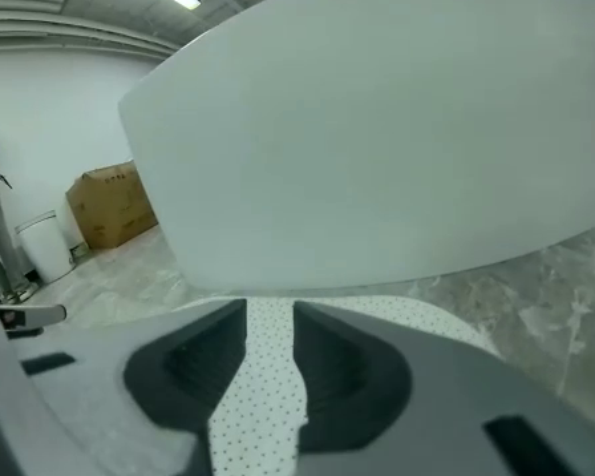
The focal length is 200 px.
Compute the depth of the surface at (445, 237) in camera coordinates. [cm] About 32.1 cm
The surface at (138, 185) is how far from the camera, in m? About 1.373 m
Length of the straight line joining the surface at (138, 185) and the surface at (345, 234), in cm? About 182.2 cm
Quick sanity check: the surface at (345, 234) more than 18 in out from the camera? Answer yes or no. No
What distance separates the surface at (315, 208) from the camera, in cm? About 34.6 cm
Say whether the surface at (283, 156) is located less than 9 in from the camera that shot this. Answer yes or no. No
